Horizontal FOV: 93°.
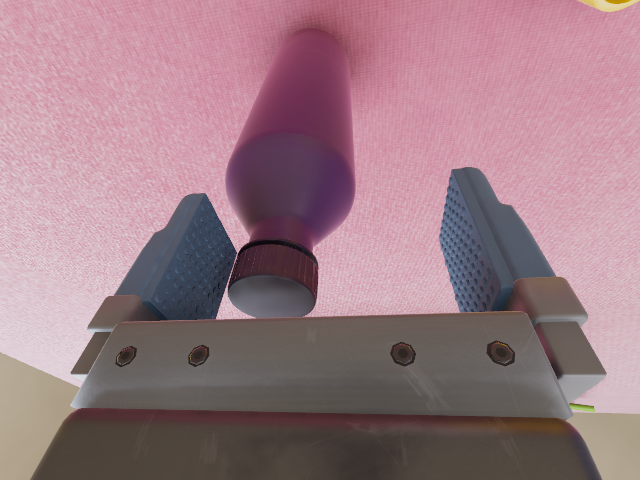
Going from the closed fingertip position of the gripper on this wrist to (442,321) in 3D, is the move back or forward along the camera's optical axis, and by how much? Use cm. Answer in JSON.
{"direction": "back", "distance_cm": 6.8}

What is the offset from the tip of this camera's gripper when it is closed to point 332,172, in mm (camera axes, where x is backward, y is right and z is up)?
(-7, 2, 21)

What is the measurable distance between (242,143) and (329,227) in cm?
5.6

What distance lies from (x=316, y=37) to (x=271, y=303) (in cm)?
21.3

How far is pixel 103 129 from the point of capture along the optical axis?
1.097 ft

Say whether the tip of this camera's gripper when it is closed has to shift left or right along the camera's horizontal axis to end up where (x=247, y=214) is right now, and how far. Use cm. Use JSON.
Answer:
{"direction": "left", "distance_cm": 3.5}

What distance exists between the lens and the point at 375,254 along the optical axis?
463 millimetres

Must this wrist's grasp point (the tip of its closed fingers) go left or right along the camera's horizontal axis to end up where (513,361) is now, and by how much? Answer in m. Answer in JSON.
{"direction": "right", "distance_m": 0.032}

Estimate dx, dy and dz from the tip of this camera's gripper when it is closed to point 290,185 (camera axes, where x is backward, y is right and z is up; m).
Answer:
(0.002, -0.016, 0.013)

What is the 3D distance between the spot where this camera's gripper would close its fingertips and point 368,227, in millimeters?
298

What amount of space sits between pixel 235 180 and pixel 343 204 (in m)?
0.052

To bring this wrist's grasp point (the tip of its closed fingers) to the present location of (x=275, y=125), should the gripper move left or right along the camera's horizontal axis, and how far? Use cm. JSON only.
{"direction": "left", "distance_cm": 2.4}

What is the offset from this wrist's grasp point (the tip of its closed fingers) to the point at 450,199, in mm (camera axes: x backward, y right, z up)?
(19, 44, 5)

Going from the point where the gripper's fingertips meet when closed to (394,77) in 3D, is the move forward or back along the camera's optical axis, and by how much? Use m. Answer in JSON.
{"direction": "forward", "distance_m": 0.147}

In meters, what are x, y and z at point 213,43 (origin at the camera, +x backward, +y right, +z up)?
(-0.266, -0.093, 0.171)

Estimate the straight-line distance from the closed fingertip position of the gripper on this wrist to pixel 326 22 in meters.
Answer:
0.206

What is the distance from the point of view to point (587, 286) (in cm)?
49.1

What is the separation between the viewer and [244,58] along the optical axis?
27.4cm

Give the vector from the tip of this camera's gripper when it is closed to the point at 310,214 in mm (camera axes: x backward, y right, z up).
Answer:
(-1, -7, 1)

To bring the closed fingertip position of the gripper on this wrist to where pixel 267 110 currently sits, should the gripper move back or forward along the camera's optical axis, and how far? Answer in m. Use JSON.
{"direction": "forward", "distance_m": 0.023}
